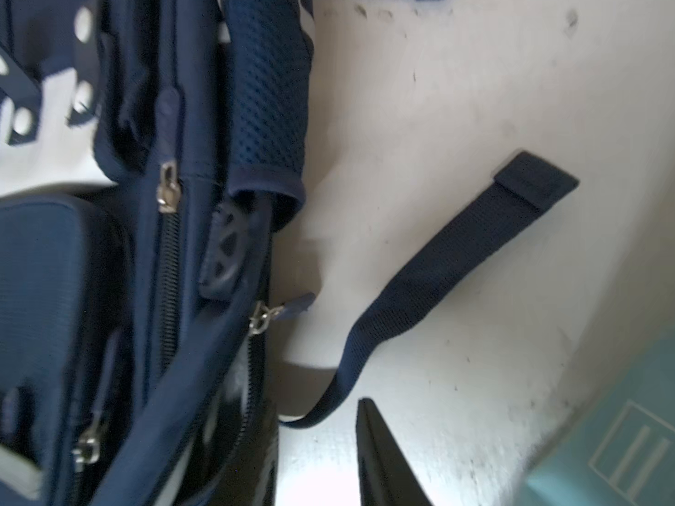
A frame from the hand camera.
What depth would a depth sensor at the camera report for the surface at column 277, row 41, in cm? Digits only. 11.0
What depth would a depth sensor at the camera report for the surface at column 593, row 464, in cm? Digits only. 10.8
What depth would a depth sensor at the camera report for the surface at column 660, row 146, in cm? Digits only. 11.7
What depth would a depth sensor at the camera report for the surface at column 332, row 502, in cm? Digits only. 14.8
